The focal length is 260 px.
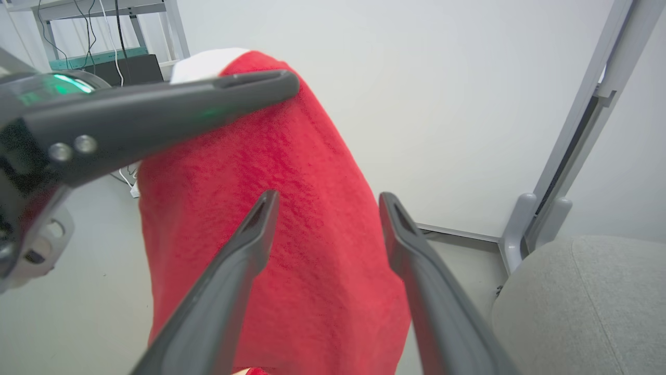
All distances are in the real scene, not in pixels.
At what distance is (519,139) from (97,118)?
71.3 centimetres

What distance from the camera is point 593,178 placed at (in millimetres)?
560

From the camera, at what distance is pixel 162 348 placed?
1.99 inches

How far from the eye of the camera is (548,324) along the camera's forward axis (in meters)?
0.316

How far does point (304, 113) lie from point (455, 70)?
0.567 metres

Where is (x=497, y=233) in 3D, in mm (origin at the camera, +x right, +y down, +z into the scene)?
(480, 136, 720)

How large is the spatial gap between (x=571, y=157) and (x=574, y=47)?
0.238 m

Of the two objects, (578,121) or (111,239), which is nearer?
(578,121)

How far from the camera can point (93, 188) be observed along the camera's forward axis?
1.148 meters

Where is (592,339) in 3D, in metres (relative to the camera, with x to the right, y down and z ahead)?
(0.289, 0.168, 0.259)

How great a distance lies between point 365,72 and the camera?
599mm

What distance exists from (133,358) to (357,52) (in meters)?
0.860

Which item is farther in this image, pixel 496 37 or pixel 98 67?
pixel 98 67

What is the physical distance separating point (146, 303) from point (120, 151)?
2.660 feet

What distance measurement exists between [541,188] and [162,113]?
0.791 metres

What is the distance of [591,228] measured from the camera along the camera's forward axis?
2.041 feet

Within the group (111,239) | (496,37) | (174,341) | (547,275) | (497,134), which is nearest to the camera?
(174,341)

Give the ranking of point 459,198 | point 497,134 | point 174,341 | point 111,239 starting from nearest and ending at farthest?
point 174,341
point 497,134
point 459,198
point 111,239

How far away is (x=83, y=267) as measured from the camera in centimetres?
77.3

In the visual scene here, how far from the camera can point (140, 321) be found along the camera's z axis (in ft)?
2.053

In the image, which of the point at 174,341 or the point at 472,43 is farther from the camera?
the point at 472,43

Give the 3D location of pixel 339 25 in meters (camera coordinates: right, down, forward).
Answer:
(0.021, -0.362, 0.564)

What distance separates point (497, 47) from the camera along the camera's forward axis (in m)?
0.493
